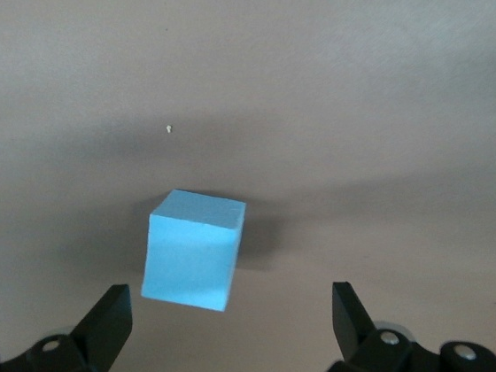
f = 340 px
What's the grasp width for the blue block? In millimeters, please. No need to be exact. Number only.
60
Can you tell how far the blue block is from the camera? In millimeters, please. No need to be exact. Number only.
224
